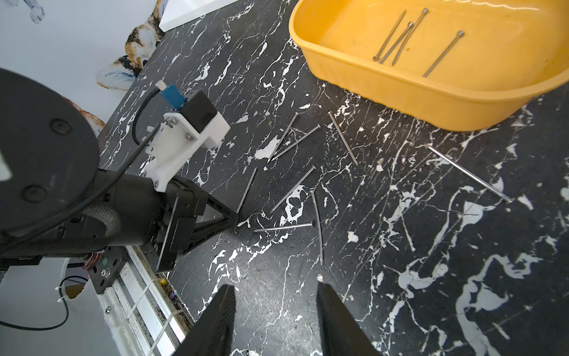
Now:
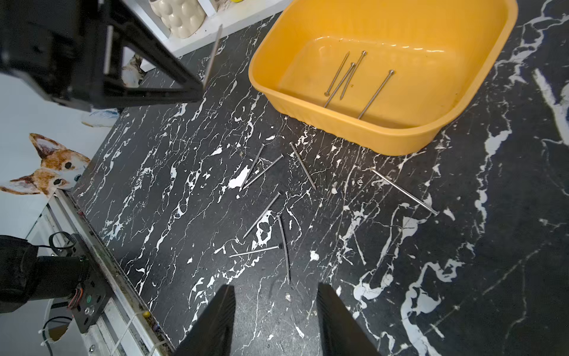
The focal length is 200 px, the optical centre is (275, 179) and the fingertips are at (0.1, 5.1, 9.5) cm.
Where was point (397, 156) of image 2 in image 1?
[461, 132]
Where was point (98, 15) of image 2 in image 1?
out of view
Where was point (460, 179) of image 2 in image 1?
[543, 162]
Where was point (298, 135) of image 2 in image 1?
[338, 104]
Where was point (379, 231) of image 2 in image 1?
[433, 216]
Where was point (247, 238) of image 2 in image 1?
[275, 213]
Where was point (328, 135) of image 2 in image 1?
[375, 106]
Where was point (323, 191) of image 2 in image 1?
[366, 168]
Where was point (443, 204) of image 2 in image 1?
[518, 190]
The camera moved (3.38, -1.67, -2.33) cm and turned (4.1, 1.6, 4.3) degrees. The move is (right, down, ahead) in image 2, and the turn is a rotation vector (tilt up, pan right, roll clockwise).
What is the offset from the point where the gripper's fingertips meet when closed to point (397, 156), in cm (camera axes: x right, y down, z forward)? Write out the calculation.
In image 1: (461, 132)
Lens distortion: small
Without the rotation = (461, 132) rotated by (-4.1, -1.6, -4.3) degrees = (445, 135)
Parallax in x = 445 - 397 = 48 px
Pixels from centre = 445 - 275 = 170 px
Depth = (focal length · move right - pixels from centre · move ahead) / parallax = (200 · 3.38 - 170 · (-2.33)) / 48 = (676 - (-396.1)) / 48 = 1072.1 / 48 = 22.3 cm
Right of the camera = (x - centre x) · depth / focal length = (397 - 275) · 22.3 / 200 = 13.6 cm
Down from the camera = (y - centre y) · depth / focal length = (156 - 179) · 22.3 / 200 = -2.6 cm
From the fingertips = (right, down, depth) - fingertips = (13.6, -2.6, 22.3) - (0.1, 5.1, 9.5) = (13.5, -7.7, 12.8) cm
Between the fingers? no
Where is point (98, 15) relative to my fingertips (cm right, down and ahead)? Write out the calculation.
In image 1: out of view, so can't triangulate
Depth ≈ 13.5 cm
Right of the camera ≈ -12.0 cm
Down from the camera ≈ -10.4 cm
From the fingertips = (right, down, depth) - fingertips = (-12.0, -10.4, 13.5) - (0.1, 5.1, 9.5) = (-12.1, -15.5, 4.0) cm
Between the fingers? no
